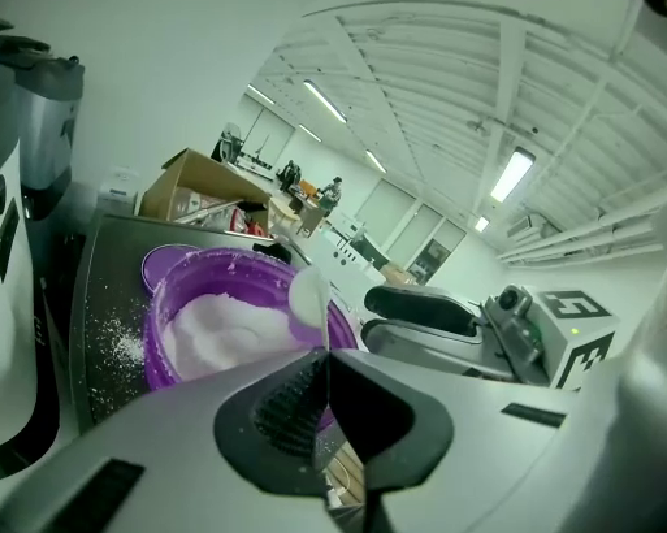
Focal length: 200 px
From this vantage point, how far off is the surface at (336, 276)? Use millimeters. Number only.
3248
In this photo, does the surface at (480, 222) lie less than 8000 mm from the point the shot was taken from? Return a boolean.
True
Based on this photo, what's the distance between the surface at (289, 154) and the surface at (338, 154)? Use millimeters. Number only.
1348
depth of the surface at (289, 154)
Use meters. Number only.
4.742
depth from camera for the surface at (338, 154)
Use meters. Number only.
4.866
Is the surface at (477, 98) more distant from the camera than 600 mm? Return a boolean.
True
